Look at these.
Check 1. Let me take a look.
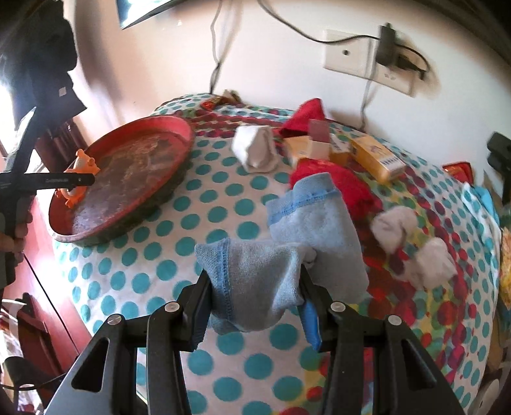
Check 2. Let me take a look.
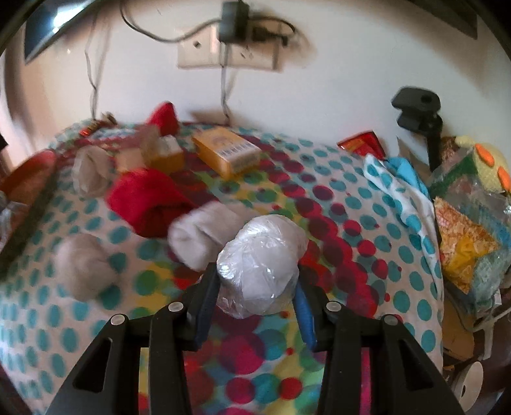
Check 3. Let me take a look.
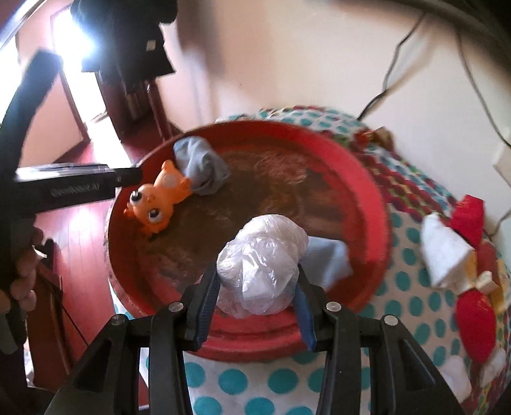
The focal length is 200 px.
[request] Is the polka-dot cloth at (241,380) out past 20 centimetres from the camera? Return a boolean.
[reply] False
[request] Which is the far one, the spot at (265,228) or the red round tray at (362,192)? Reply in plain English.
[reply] Of the spot at (265,228) and the red round tray at (362,192), the one farther from the camera is the red round tray at (362,192).
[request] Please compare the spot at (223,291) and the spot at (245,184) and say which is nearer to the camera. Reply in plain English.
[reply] From the camera's viewpoint, the closer of the spot at (223,291) and the spot at (245,184) is the spot at (223,291).
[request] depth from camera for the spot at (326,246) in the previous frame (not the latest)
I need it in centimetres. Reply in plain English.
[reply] From the lens, the spot at (326,246) in the previous frame (not the latest) is about 18.0 centimetres away.
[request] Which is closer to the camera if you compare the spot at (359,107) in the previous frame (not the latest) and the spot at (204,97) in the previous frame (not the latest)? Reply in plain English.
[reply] Looking at the spot at (359,107) in the previous frame (not the latest) and the spot at (204,97) in the previous frame (not the latest), the camera sits closer to the spot at (359,107) in the previous frame (not the latest).
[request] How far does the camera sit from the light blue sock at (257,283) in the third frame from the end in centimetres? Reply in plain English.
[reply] Seen from the camera, the light blue sock at (257,283) in the third frame from the end lies at a depth of 9.3 centimetres.
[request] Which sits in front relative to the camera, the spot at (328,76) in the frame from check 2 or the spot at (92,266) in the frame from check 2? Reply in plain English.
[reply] For the spot at (328,76) in the frame from check 2 versus the spot at (92,266) in the frame from check 2, closer to the camera is the spot at (92,266) in the frame from check 2.
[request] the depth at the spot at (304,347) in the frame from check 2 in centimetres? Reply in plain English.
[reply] The distance between the lens and the spot at (304,347) in the frame from check 2 is 11.5 centimetres.
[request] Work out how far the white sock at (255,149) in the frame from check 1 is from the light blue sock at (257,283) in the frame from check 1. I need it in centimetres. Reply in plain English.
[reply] The white sock at (255,149) in the frame from check 1 and the light blue sock at (257,283) in the frame from check 1 are 19.1 centimetres apart.
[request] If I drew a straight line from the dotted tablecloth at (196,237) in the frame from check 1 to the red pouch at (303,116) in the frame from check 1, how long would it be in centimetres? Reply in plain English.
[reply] The distance from the dotted tablecloth at (196,237) in the frame from check 1 to the red pouch at (303,116) in the frame from check 1 is 25.4 centimetres.
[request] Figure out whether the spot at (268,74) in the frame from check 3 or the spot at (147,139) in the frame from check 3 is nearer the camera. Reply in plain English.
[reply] Measured from the camera, the closer of the spot at (147,139) in the frame from check 3 and the spot at (268,74) in the frame from check 3 is the spot at (268,74) in the frame from check 3.
